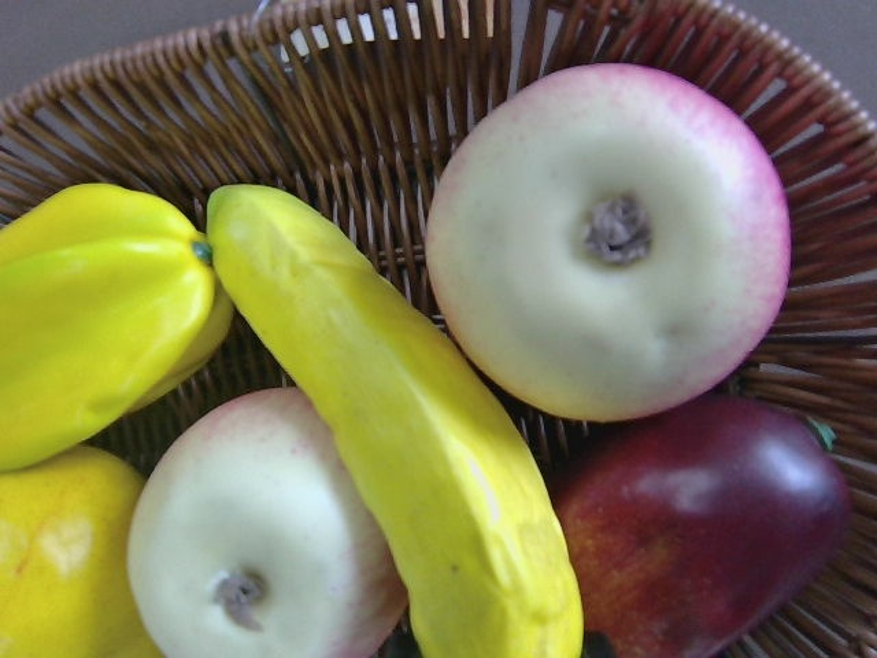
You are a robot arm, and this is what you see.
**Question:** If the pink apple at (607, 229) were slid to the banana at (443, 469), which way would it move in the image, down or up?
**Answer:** Down.

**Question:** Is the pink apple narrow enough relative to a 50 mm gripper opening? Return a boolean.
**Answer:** False

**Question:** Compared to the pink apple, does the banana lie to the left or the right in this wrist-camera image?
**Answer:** Left.

